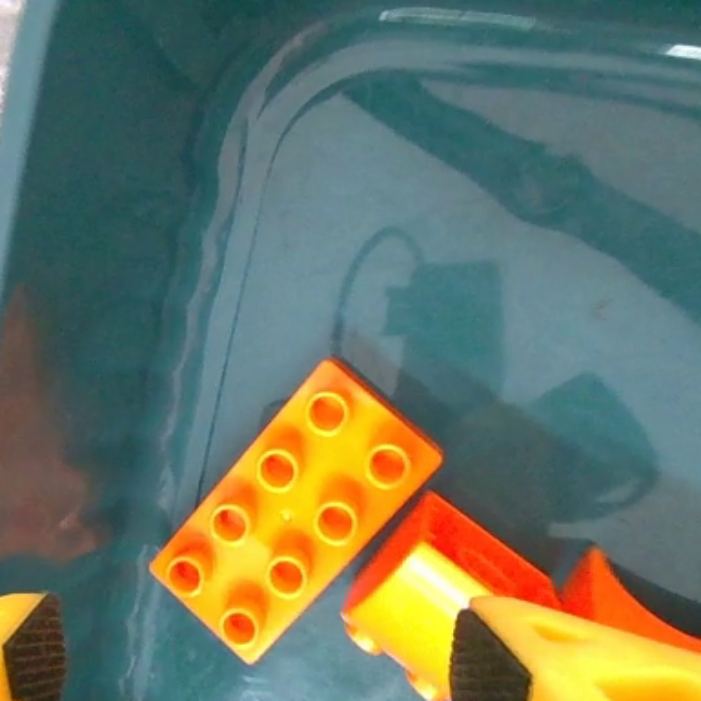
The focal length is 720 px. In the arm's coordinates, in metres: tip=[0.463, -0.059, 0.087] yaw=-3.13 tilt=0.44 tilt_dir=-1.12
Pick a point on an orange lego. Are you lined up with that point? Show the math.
Orange lego: pixel (335, 463)
Spot straight below the gripper: (314, 516)
Offset right in the picture: about 0.005 m
Offset up in the picture: about 0.011 m
Picture right, in the arm's axes = (cos(yaw), sin(yaw)) = (cos(-3.13), sin(-3.13)) = (-1.000, -0.012)
Picture up, in the arm's axes = (-sin(yaw), cos(yaw)) = (0.012, -1.000)
Move = offset right * picture right + offset up * picture up = 0.005 * (-1.000, -0.012) + 0.011 * (0.012, -1.000) = (-0.005, -0.011) m
New position = tip + move = (0.463, -0.059) + (-0.005, -0.011) = (0.458, -0.070) m
Length of the move = sqrt((-0.005)^2 + (-0.011)^2) = 0.012 m
Lined up (within 0.02 m)? 0.012 < 0.02, so yes
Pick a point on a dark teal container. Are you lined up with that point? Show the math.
Dark teal container: pixel (518, 168)
Spot straight below the gripper: (314, 516)
Offset right in the picture: about 0.042 m
Offset up in the picture: about 0.072 m
Picture right, in the arm's axes = (cos(yaw), sin(yaw)) = (cos(-3.13), sin(-3.13)) = (-1.000, -0.012)
Picture up, in the arm's axes = (-sin(yaw), cos(yaw)) = (0.012, -1.000)
Move = offset right * picture right + offset up * picture up = 0.042 * (-1.000, -0.012) + 0.072 * (0.012, -1.000) = (-0.041, -0.073) m
New position = tip + move = (0.463, -0.059) + (-0.041, -0.073) = (0.422, -0.132) m
Length of the move = sqrt((-0.041)^2 + (-0.073)^2) = 0.084 m
Lined up (within 0.02 m)? 0.084 >= 0.02, so no
